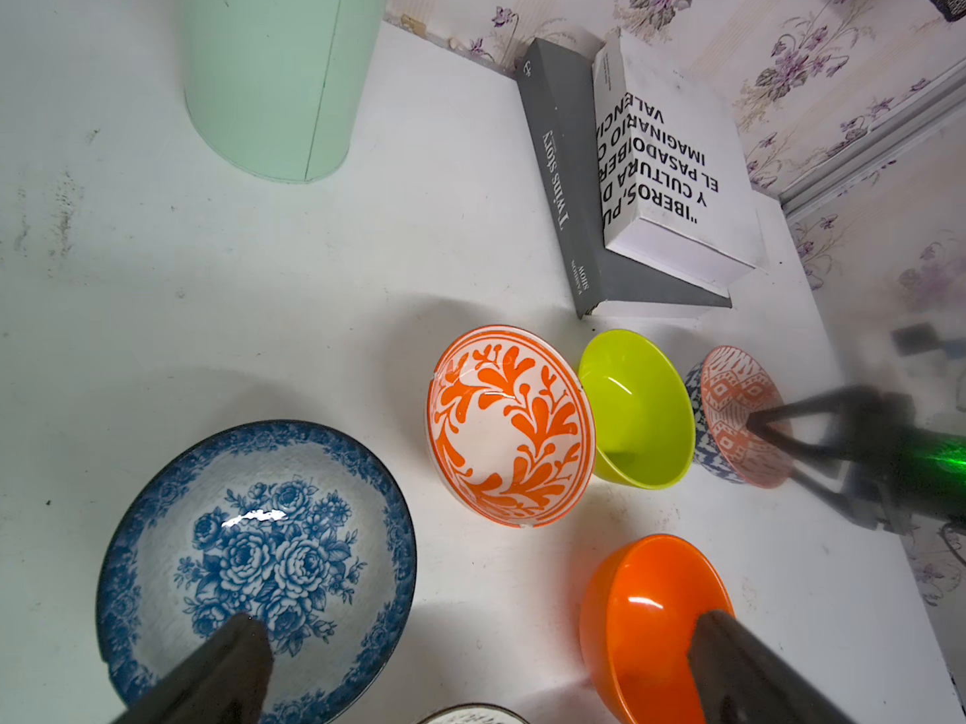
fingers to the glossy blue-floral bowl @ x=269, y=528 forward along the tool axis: 4.3 inches.
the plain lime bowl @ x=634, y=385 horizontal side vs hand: Right.
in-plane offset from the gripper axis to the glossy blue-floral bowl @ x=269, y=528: 4.3 inches left / 3.1 inches down.
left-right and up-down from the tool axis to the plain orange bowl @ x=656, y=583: 4.7 inches right / 6.6 inches down.
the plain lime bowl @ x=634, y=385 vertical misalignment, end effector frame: 3.2 inches down.
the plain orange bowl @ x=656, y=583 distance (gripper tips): 10.0 inches.
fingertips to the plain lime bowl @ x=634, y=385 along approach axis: 10.4 inches.
